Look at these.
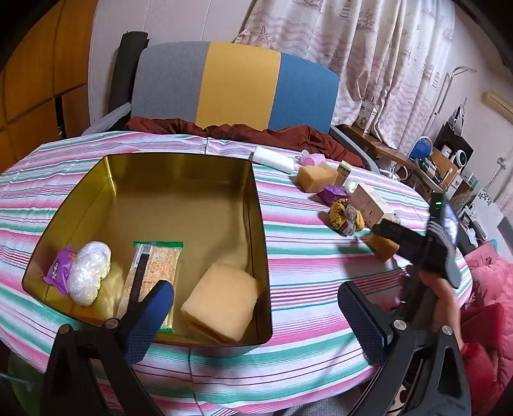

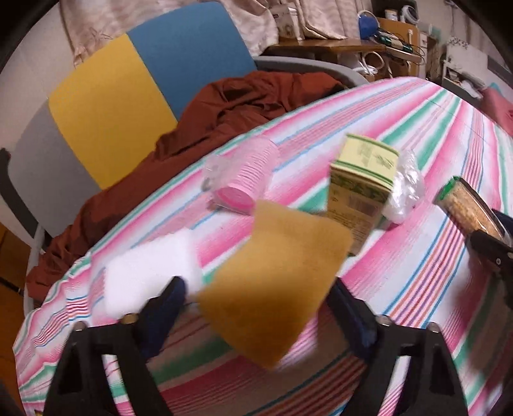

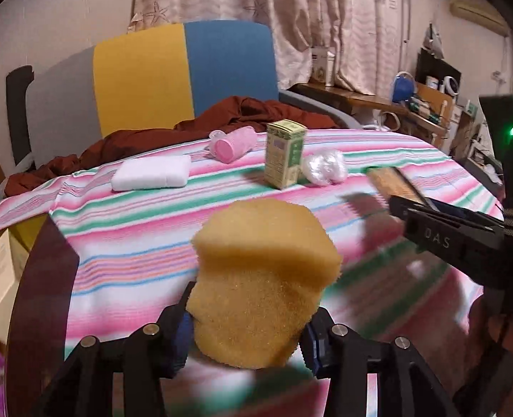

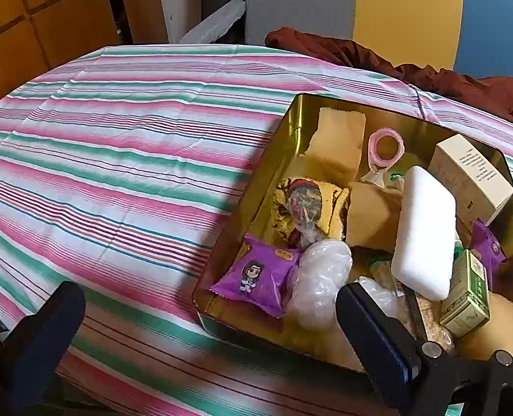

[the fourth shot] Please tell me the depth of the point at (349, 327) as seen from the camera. Depth: 102 millimeters.
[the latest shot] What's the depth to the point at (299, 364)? Depth: 200 millimeters.
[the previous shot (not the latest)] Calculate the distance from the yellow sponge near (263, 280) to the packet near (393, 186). About 176 millimeters.
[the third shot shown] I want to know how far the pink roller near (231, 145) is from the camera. The depth is 280 millimeters.
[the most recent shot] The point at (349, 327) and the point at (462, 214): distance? Somewhere around 257 millimeters.
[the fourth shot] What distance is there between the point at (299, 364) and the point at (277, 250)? They're about 89 millimeters apart.
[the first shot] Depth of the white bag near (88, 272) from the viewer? 141 millimeters from the camera.
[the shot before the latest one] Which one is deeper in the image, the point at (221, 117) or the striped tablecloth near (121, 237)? Looks like the point at (221, 117).
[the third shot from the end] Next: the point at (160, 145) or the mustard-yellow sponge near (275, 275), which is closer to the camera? The mustard-yellow sponge near (275, 275) is in front.
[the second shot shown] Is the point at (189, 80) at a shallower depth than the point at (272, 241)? no
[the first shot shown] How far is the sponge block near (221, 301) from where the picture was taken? It's 155 millimeters away.
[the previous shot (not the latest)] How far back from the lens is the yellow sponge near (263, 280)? It's roughly 84 millimeters from the lens.
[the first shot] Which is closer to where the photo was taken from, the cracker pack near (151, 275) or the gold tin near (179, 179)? The cracker pack is in front.
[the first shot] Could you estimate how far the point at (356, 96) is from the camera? I'd estimate 1007 millimeters.
